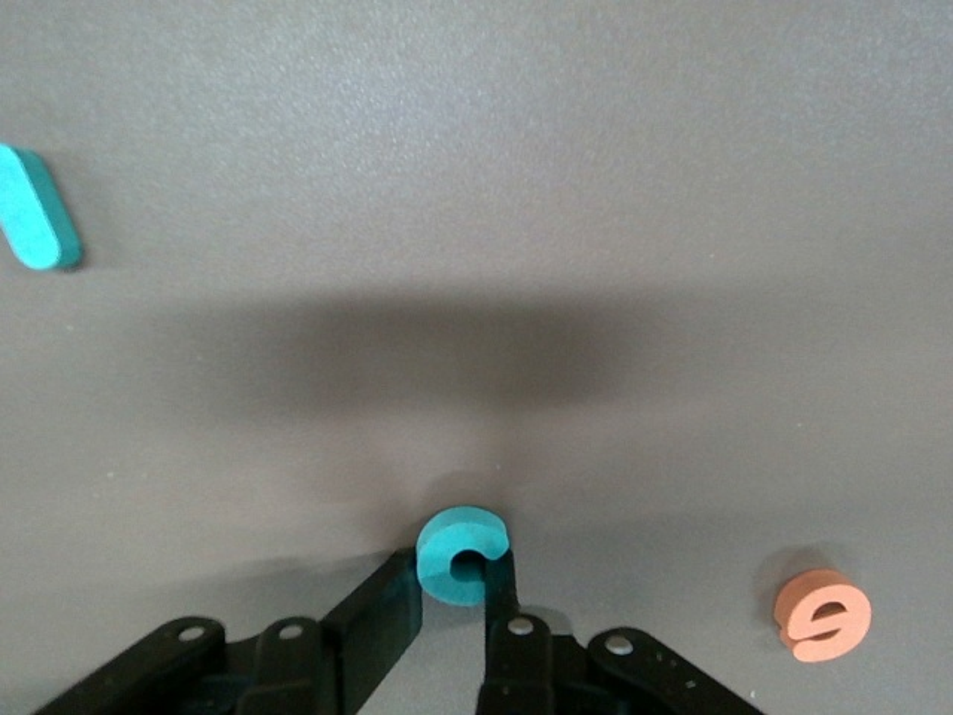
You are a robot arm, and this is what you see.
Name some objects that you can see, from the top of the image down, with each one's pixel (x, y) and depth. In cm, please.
blue foam piece: [34, 221]; 11.7 cm
blue foam piece: [451, 532]; 14.2 cm
orange foam letter e: [821, 614]; 16.4 cm

